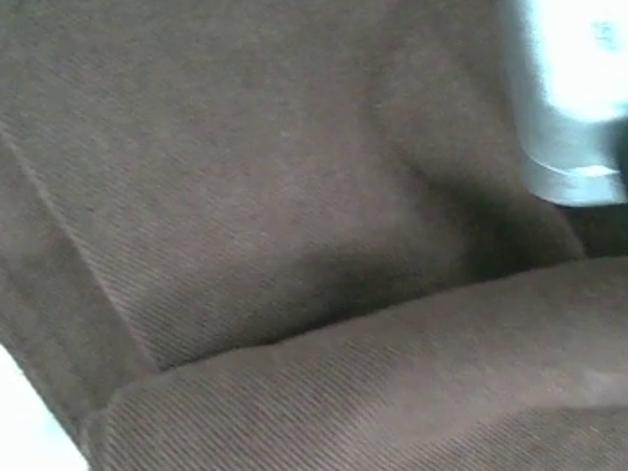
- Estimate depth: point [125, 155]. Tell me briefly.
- About 182mm.
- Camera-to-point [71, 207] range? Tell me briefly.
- 179mm, roughly.
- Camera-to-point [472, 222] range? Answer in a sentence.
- The camera is 198mm from point [472, 222].
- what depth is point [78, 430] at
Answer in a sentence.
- It's about 191mm away.
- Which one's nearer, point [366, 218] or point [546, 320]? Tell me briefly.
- Point [546, 320], I think.
